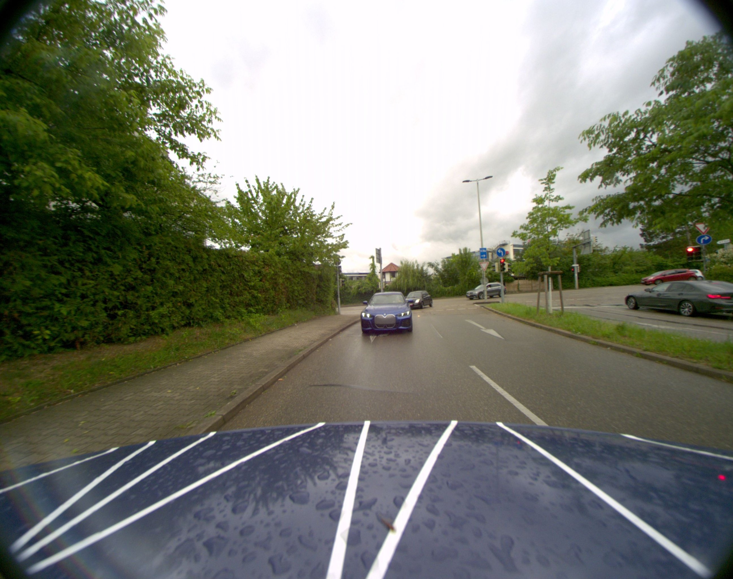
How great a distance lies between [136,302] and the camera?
5300 millimetres

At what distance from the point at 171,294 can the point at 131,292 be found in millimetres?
734

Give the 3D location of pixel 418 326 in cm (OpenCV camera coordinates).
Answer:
(219, 149, 1124)

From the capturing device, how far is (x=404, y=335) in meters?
9.02

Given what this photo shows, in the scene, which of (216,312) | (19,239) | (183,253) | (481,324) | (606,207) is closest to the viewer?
(19,239)

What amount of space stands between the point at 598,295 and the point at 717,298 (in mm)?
13456

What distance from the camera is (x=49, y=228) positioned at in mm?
4482

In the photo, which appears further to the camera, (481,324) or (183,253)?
(481,324)

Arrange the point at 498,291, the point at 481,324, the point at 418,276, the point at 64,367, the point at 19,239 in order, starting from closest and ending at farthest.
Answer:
the point at 19,239 → the point at 64,367 → the point at 481,324 → the point at 498,291 → the point at 418,276

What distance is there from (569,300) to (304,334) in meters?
20.1

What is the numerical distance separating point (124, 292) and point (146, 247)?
3.66 feet

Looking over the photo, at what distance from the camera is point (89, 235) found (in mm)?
4626

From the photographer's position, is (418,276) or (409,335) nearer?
(409,335)

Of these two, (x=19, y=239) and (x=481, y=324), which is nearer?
(x=19, y=239)

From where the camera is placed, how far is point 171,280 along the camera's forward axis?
617 centimetres

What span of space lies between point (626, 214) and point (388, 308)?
6.75 m

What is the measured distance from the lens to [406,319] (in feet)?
30.5

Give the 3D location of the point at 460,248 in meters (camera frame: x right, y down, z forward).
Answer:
(15.32, -7.32, 42.75)

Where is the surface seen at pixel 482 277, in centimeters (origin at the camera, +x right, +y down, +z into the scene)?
(1811, -238, 4087)

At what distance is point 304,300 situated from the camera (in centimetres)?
1391

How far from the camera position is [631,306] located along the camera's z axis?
13.1 m

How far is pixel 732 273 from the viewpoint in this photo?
1322cm

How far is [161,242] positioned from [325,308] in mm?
10429
